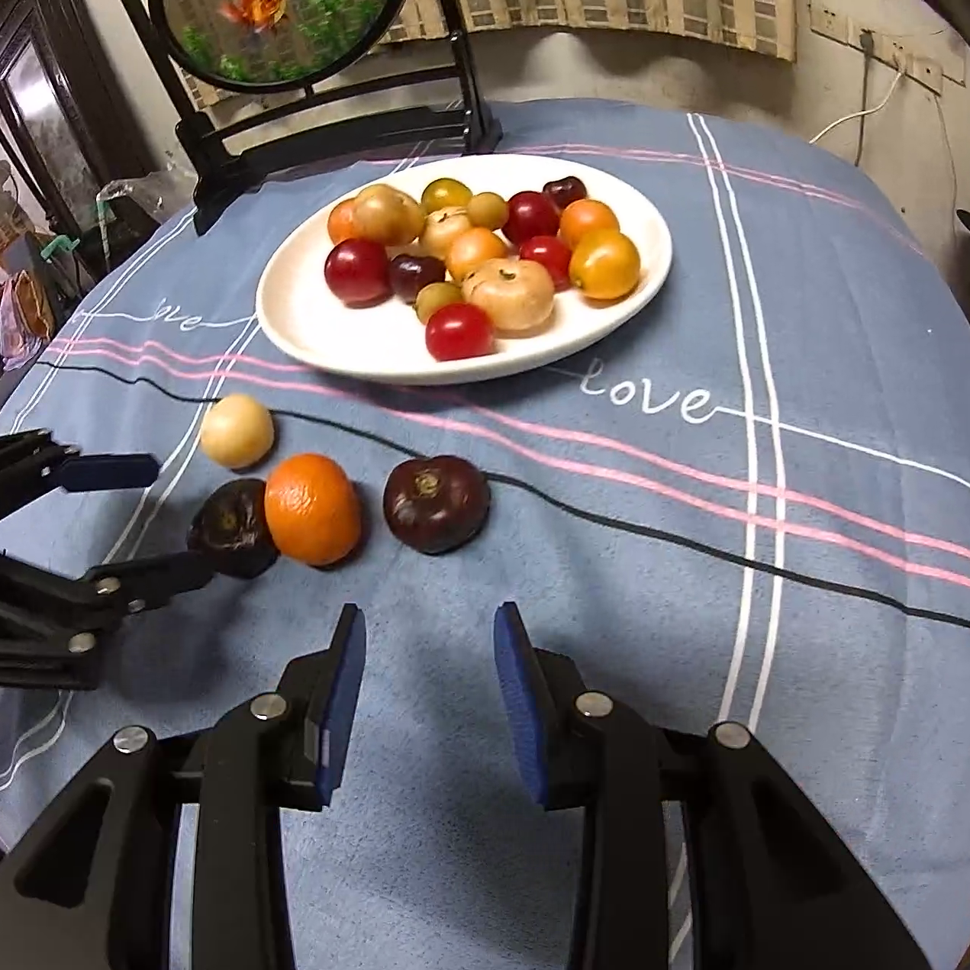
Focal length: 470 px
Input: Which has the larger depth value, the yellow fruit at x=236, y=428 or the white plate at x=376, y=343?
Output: white plate
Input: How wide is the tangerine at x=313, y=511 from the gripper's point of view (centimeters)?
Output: 3.7
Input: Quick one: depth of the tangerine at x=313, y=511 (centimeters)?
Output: 17.0
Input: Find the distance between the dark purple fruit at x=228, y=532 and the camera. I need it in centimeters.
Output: 19.4
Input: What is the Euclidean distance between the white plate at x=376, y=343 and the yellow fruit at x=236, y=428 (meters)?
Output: 0.090
